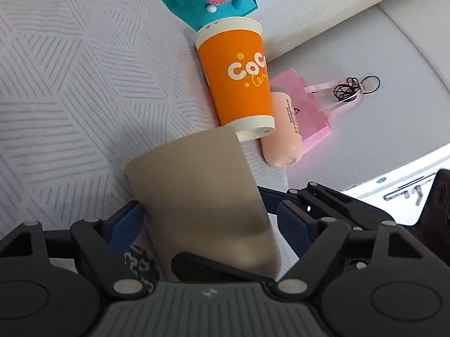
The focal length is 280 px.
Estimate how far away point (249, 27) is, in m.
0.32
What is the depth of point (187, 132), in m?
0.27
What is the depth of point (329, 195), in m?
0.21
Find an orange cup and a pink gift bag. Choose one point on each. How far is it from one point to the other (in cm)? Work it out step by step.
Orange cup: pixel (228, 44), depth ≈ 30.8 cm
Pink gift bag: pixel (314, 119), depth ≈ 87.8 cm
Gap across the image ≈ 32.9 cm
Depth gap = 87.8 - 30.8 = 57.0 cm
Straight-line distance = √(gap across the image² + depth gap²) = √(32.9² + 57.0²) = 65.8 cm
